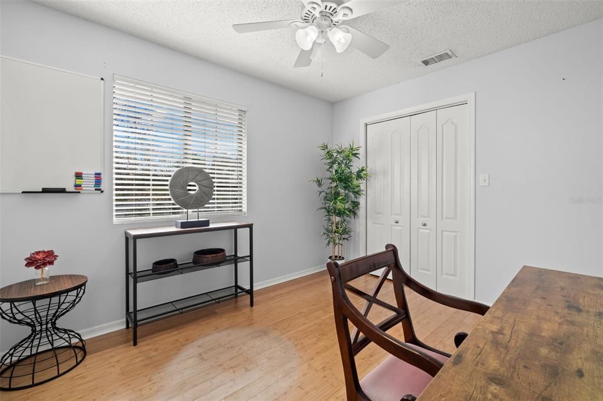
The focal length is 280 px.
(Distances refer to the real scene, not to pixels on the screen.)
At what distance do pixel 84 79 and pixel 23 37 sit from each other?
0.40 metres

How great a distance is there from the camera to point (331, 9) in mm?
1877

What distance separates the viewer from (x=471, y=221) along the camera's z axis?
9.72 feet

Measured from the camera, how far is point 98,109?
2.30 m

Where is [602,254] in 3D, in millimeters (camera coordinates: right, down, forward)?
(2439, 436, 2258)

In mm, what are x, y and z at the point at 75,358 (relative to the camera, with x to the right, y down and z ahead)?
(-1611, 1125, 1984)

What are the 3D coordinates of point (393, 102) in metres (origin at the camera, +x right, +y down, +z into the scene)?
(1.20, -1.30, 3.66)

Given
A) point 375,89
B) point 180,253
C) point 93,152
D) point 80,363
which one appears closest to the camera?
point 80,363

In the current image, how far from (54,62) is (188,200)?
55.9 inches

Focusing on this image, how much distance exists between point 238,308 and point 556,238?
9.94 feet

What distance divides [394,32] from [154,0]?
1.93 meters

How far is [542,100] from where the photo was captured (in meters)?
2.54

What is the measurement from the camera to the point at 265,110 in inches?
138

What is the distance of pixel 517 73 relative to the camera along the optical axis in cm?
268

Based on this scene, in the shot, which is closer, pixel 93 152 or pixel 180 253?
pixel 93 152

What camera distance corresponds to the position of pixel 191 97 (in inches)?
112

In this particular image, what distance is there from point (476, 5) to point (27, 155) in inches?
137

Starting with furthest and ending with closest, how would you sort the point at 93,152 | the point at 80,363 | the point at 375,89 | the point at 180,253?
the point at 375,89, the point at 180,253, the point at 93,152, the point at 80,363

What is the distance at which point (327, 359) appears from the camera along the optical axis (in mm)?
2000

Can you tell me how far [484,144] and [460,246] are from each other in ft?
3.63

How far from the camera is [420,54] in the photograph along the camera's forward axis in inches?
112

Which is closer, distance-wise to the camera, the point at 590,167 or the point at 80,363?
the point at 80,363
